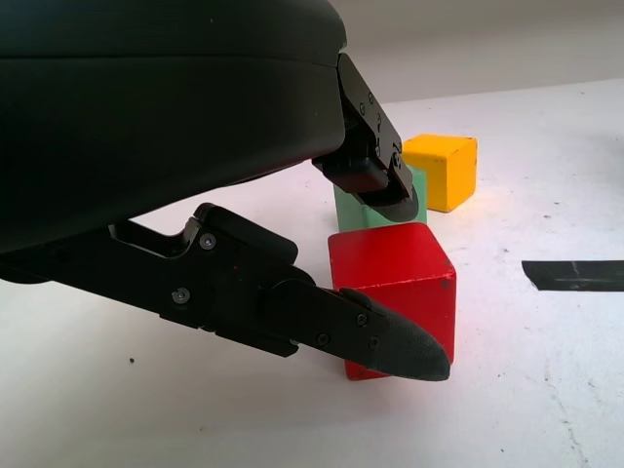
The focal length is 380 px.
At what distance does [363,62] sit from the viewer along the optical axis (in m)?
0.605

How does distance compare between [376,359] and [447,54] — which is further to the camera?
[447,54]

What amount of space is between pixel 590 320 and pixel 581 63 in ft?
1.796

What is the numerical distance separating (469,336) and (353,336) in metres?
0.107

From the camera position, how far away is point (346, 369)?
0.170m

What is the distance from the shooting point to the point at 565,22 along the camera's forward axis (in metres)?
0.544

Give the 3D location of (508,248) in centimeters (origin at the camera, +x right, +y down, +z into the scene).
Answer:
(12.4, 1.1, 23.8)

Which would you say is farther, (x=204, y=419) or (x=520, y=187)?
(x=520, y=187)

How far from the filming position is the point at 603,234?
9.35 inches

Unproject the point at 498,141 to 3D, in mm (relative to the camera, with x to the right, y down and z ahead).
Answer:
(200, -95, 405)

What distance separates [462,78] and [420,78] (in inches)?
2.52

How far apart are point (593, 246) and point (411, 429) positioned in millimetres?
170

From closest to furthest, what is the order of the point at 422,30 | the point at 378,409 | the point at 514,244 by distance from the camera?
the point at 378,409 < the point at 514,244 < the point at 422,30

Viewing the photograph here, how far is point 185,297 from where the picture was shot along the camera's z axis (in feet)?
0.275

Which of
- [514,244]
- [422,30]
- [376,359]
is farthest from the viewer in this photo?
[422,30]

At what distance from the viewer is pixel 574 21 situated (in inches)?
21.30

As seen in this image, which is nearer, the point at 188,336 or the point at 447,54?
the point at 188,336

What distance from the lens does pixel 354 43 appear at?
1.945 feet

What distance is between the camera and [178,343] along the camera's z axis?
0.677 ft

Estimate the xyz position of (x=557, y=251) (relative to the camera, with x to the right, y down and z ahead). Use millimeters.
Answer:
(148, 12, 228)

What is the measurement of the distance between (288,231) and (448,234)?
0.396ft

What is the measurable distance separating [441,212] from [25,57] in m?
0.278

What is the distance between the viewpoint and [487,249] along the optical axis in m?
0.241
